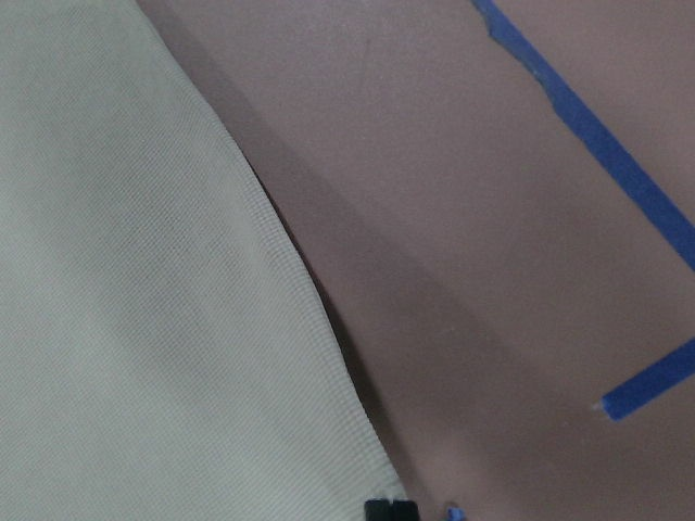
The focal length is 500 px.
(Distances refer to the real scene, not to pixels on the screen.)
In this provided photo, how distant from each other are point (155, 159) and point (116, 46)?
6.4 centimetres

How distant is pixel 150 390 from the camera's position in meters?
0.23

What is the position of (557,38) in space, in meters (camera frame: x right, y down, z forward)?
(0.082, -0.087, 0.197)

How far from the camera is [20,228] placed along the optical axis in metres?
0.26

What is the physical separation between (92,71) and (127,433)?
0.18 metres

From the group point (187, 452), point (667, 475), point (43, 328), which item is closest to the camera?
point (667, 475)

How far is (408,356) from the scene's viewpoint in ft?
0.67

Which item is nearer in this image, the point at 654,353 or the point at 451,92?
the point at 654,353

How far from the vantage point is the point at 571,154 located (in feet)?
0.63

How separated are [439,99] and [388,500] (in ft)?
0.50

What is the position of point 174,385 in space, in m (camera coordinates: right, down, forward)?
(-0.080, 0.058, 0.230)

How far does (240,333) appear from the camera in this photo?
0.22 metres

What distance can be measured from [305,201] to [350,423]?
3.75 inches

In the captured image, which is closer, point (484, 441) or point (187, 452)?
point (484, 441)

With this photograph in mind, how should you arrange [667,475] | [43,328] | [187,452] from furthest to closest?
[43,328], [187,452], [667,475]

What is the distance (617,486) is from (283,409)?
0.420 feet

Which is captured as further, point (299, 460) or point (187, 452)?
point (187, 452)

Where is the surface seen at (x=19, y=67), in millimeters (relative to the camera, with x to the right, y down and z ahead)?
(-177, -103, 269)

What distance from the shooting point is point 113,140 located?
24.9cm

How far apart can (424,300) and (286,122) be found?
10.0 centimetres

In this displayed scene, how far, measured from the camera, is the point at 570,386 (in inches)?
7.39

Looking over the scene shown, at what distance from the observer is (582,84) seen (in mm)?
193

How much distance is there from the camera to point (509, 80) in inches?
7.90
